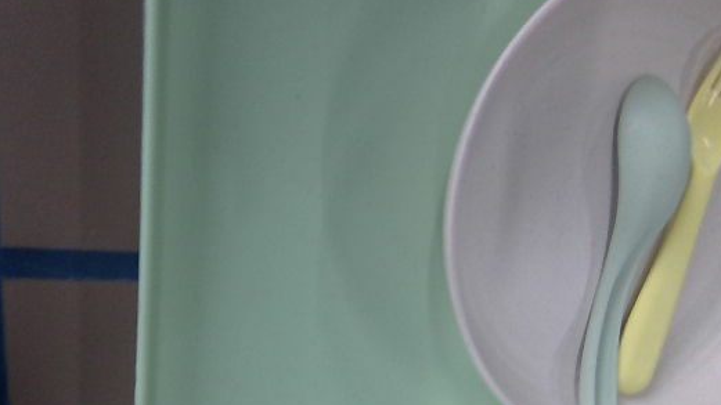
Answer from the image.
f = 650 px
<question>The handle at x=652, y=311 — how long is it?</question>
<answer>around 0.101 m</answer>
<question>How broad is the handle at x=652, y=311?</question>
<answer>around 0.017 m</answer>
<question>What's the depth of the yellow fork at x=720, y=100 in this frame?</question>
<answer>around 0.274 m</answer>
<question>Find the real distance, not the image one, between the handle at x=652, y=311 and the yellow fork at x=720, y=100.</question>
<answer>around 0.094 m</answer>
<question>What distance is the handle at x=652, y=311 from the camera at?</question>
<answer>around 0.280 m</answer>
